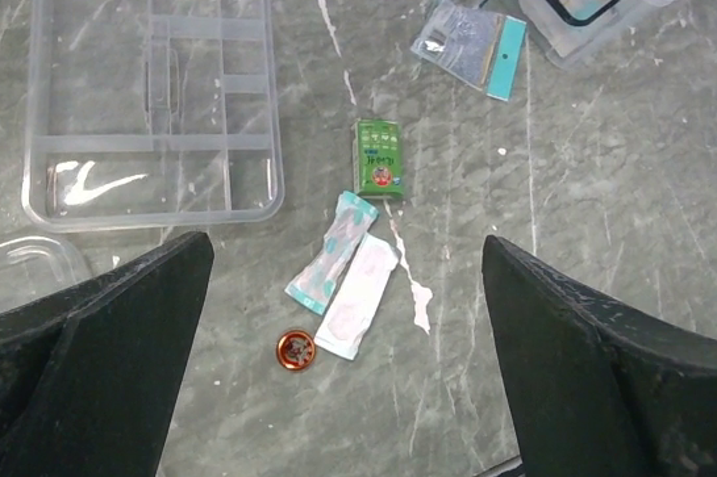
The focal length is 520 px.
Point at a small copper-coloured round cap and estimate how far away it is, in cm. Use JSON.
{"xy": [295, 347], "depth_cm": 34.1}
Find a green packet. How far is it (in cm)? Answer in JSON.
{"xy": [376, 146], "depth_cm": 38.4}
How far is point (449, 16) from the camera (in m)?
0.440
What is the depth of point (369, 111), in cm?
41.5
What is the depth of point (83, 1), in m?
0.371
